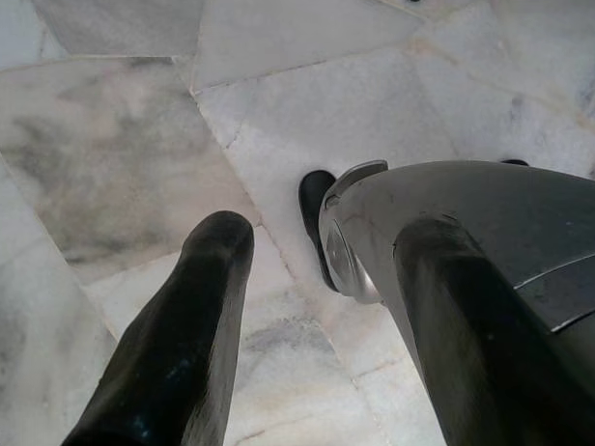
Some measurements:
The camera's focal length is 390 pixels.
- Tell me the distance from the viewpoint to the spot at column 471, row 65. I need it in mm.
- The camera is 571 mm from the spot at column 471, row 65.
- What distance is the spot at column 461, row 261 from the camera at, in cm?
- Approximately 7.6 cm.
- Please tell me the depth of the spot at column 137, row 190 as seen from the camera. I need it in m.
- About 0.576 m.
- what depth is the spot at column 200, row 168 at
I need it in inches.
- About 22.7 in.
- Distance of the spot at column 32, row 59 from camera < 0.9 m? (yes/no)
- Yes.
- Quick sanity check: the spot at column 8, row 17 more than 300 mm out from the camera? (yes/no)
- Yes.
